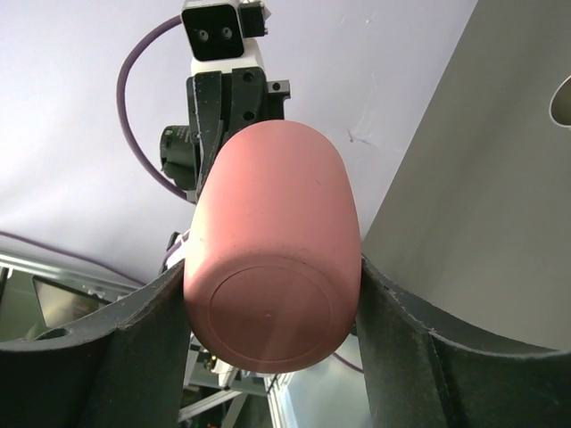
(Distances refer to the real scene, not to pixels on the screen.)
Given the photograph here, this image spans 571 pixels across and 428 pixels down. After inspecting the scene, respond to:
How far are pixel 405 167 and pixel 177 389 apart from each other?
806mm

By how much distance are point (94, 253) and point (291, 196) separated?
87.2 centimetres

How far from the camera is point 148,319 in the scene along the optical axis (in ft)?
0.285

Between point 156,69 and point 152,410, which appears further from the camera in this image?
point 156,69

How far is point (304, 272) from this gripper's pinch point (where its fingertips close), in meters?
0.046

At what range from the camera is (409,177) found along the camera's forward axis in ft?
2.616

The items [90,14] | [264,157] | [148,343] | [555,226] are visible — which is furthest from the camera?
[90,14]

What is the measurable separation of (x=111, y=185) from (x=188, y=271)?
780 mm

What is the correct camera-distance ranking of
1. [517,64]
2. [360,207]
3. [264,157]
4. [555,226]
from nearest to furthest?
[264,157]
[555,226]
[517,64]
[360,207]

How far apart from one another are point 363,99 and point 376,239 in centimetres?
34.5

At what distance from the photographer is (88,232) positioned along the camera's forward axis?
826mm

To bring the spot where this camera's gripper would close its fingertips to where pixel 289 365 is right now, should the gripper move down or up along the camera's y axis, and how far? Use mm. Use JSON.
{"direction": "down", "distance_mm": 33}

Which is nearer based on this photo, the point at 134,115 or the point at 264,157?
the point at 264,157

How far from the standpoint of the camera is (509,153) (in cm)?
55.9

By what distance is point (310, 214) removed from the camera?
0.115 meters

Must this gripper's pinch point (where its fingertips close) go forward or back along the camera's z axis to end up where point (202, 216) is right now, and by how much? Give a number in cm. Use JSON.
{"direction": "back", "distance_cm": 2.4}

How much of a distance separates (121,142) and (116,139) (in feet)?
0.040

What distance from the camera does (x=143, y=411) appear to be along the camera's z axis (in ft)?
0.274

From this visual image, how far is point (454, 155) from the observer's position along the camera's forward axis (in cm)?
68.1

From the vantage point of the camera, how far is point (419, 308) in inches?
3.57

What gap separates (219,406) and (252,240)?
11.381 ft

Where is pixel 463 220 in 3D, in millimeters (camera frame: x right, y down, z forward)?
(313, 6, 610)

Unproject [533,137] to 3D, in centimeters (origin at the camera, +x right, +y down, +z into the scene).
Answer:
(37.8, -12.1, 52.8)

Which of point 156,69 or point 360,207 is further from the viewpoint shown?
point 360,207

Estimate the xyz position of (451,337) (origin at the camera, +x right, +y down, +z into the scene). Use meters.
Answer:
(0.033, 0.024, 0.069)

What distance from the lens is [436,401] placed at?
66 millimetres

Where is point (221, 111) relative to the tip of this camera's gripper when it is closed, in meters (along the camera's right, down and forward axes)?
(-0.041, -0.095, 0.097)
